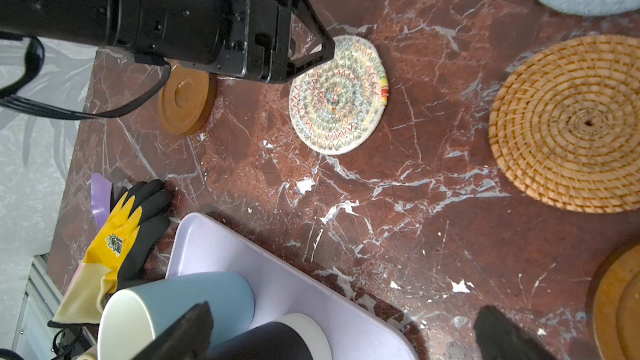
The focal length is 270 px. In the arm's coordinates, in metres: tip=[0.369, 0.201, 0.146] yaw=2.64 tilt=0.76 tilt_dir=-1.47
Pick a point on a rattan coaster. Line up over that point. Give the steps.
Rattan coaster: at (599, 122)
Spot straight below the gripper: (416, 253)
Error right in the picture ~ 0.118 m
Error up in the picture ~ 0.084 m
Picture right, in the arm's axes = (cos(yaw), sin(yaw)) = (cos(2.64), sin(2.64)) = (-0.877, 0.481)
Picture up, in the arm's axes = (-sin(yaw), cos(yaw)) = (-0.481, -0.877)
Move = error right * picture right + error up * picture up = 0.118 * (-0.877, 0.481) + 0.084 * (-0.481, -0.877) = (-0.144, -0.017) m
New position = tip + move = (0.369, 0.201) + (-0.144, -0.017) = (0.225, 0.184) m
Distance to move = sqrt((-0.144)**2 + (-0.017)**2) = 0.145 m
Already lined up (within 0.02 m)? 0.145 >= 0.02, so no
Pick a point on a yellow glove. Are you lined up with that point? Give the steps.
Yellow glove: at (114, 246)
Spot straight below the gripper: (416, 253)
Error right in the picture ~ -0.428 m
Error up in the picture ~ -0.020 m (measured in the arm's xy plane; from this camera angle, the point appears above the landing spot)
Picture right, in the arm's axes = (cos(yaw), sin(yaw)) = (cos(2.64), sin(2.64)) = (-0.877, 0.481)
Picture up, in the arm's axes = (-sin(yaw), cos(yaw)) = (-0.481, -0.877)
Move = error right * picture right + error up * picture up = -0.428 * (-0.877, 0.481) + (-0.020) * (-0.481, -0.877) = (0.385, -0.188) m
New position = tip + move = (0.369, 0.201) + (0.385, -0.188) = (0.754, 0.013) m
Distance to move = sqrt(0.385**2 + (-0.188)**2) = 0.428 m
Lined up (within 0.02 m)? 0.428 >= 0.02, so no
